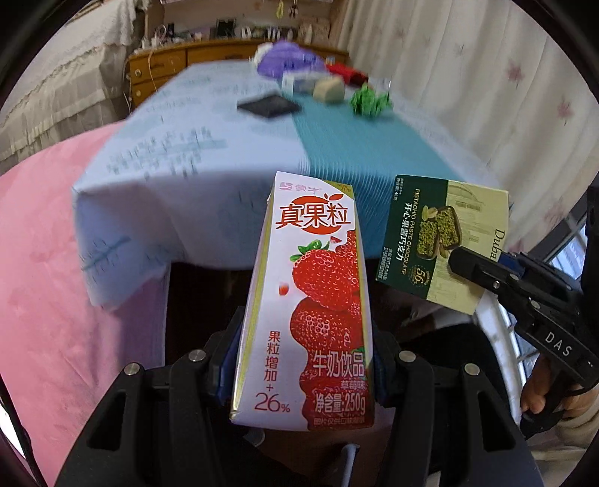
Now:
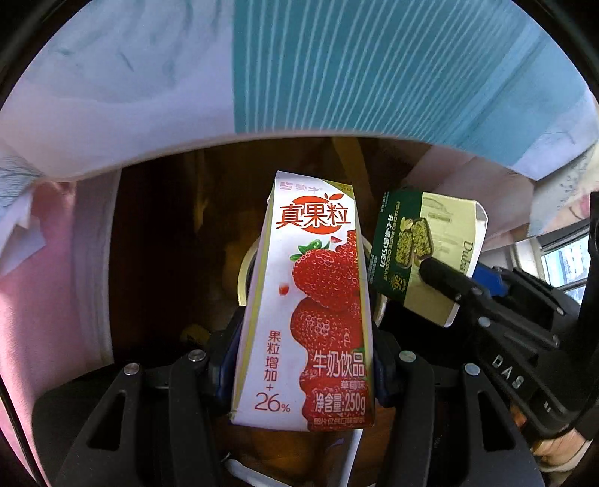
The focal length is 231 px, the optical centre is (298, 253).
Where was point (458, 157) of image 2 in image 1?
hidden
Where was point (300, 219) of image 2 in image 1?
moved
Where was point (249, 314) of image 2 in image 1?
on the gripper
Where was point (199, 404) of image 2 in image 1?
on the gripper
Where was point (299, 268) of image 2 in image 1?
moved
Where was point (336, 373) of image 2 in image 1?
moved
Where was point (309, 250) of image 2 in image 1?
moved
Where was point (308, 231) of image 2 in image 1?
moved
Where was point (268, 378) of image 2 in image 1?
moved
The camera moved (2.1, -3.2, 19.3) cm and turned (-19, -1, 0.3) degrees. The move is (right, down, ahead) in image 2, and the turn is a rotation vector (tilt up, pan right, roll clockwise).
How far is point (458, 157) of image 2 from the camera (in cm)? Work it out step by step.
Same point in image 1: hidden, so can't triangulate
Estimated depth ≈ 39.8 cm
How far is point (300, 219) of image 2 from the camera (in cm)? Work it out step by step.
Same point in image 1: it moved, so can't triangulate
Estimated depth ≈ 11.0 cm
